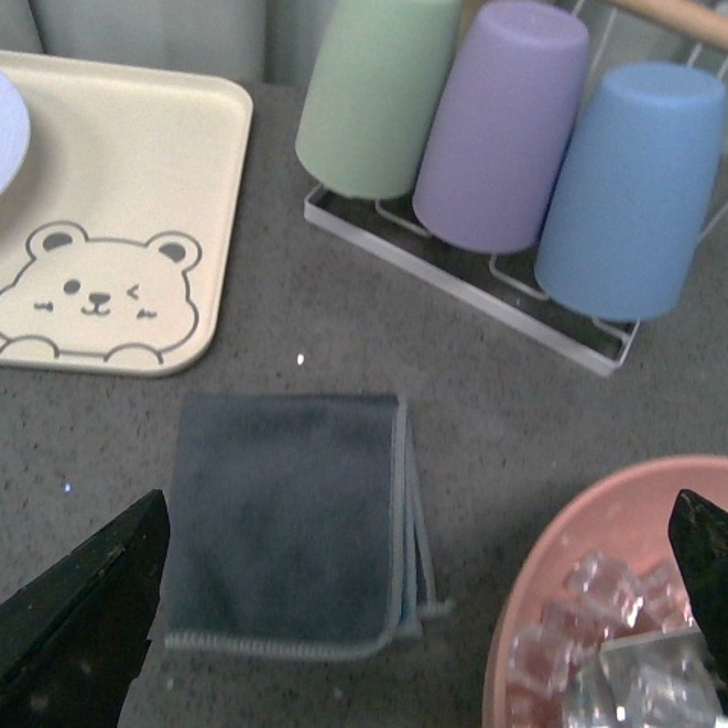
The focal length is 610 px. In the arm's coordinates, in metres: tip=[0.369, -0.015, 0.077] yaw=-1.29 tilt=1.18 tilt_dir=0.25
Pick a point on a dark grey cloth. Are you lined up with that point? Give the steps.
Dark grey cloth: at (298, 549)
Where the gripper would land if lowered straight down: (329, 704)
Offset right in the picture ≈ -0.017 m
Offset up in the picture ≈ 0.062 m
Picture right, in the arm's axes = (cos(yaw), sin(yaw)) = (cos(-1.29), sin(-1.29)) = (0.277, -0.961)
Picture up, in the arm's axes = (-sin(yaw), cos(yaw)) = (0.961, 0.277)
Move = offset right × picture right + offset up × picture up = -0.017 × (0.277, -0.961) + 0.062 × (0.961, 0.277) = (0.055, 0.034) m
Goal = tip + move = (0.369, -0.015) + (0.055, 0.034) = (0.424, 0.019) m
Length of the move = √(0.055² + 0.034²) = 0.065 m
Lined up (within 0.02 m)? 0.065 ≥ 0.02, so no
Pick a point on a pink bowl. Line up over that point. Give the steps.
Pink bowl: at (619, 515)
Where the gripper would land if lowered straight down: (329, 704)
Offset right in the picture ≈ 0.116 m
Offset up in the picture ≈ 0.064 m
Picture right, in the arm's axes = (cos(yaw), sin(yaw)) = (cos(-1.29), sin(-1.29)) = (0.277, -0.961)
Picture up, in the arm's axes = (-sin(yaw), cos(yaw)) = (0.961, 0.277)
Move = offset right × picture right + offset up × picture up = 0.116 × (0.277, -0.961) + 0.064 × (0.961, 0.277) = (0.094, -0.094) m
Goal = tip + move = (0.369, -0.015) + (0.094, -0.094) = (0.463, -0.109) m
Length of the move = √(0.094² + (-0.094)²) = 0.133 m
Lined up before moving (within 0.02 m)? 0.133 ≥ 0.02, so no
